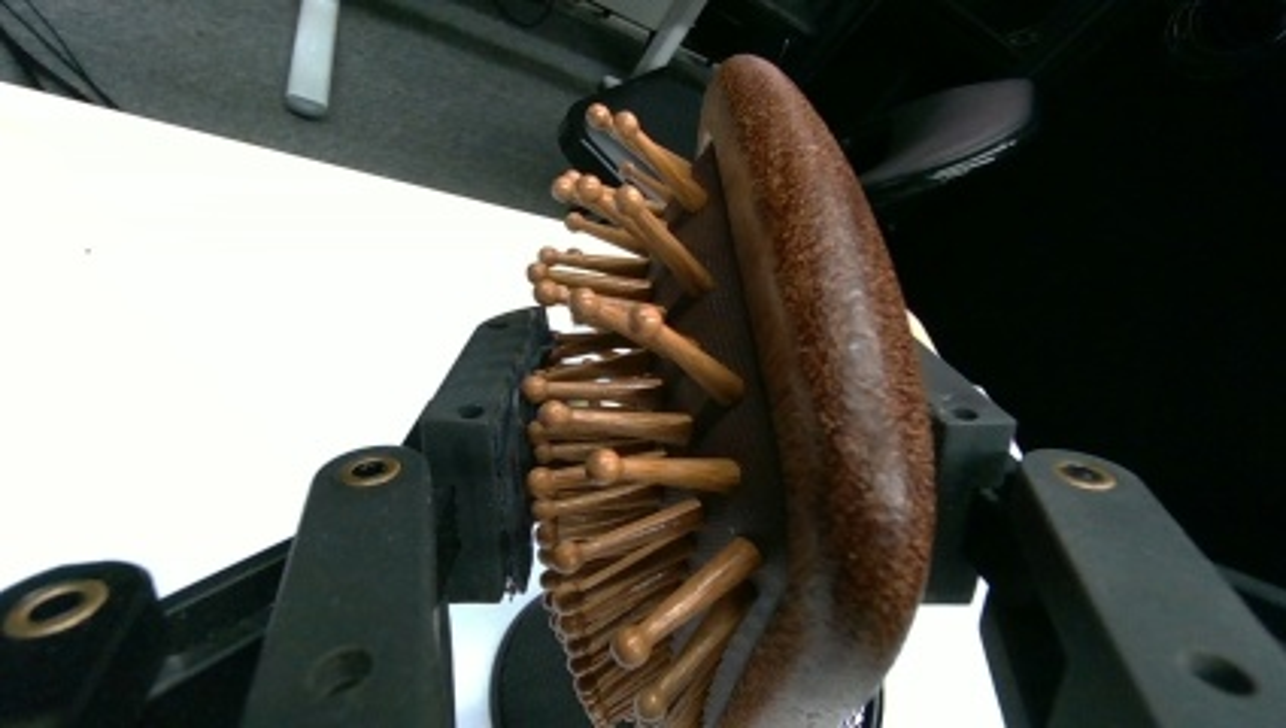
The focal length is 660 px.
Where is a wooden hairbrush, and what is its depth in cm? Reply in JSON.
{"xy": [729, 480], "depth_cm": 7.6}
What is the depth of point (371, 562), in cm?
6.1
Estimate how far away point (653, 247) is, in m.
0.091
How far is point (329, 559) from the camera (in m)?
0.062
